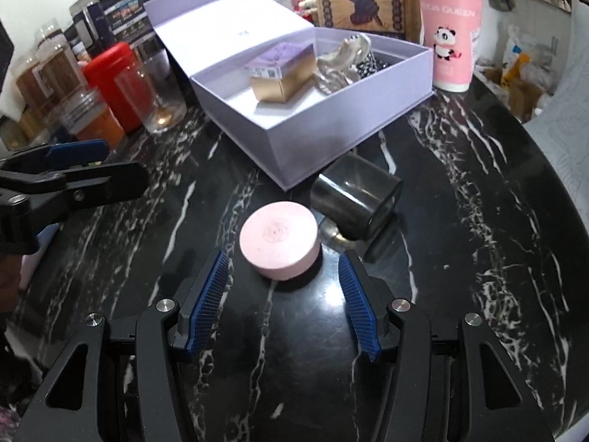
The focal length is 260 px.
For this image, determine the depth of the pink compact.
0.150 m
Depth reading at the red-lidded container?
0.308 m
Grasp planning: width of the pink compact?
0.048 m
